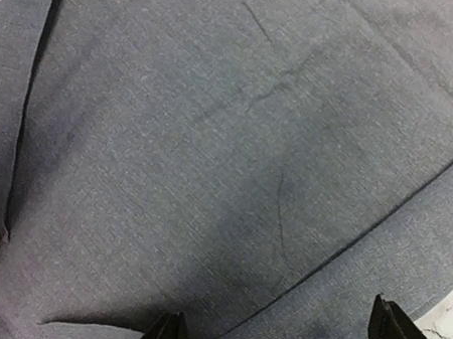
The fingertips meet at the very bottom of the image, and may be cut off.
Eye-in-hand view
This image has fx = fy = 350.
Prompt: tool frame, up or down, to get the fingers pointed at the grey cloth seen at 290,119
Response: up

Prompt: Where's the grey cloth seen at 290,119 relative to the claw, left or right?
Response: right

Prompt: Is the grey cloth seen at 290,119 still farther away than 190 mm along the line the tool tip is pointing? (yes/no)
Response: no

